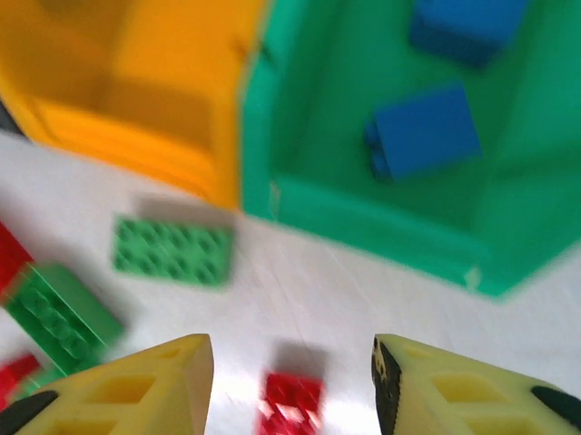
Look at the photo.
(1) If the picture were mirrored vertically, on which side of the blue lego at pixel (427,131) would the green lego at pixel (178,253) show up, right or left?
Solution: left
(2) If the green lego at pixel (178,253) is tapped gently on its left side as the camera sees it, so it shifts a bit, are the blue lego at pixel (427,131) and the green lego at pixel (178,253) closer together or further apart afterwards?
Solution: closer together
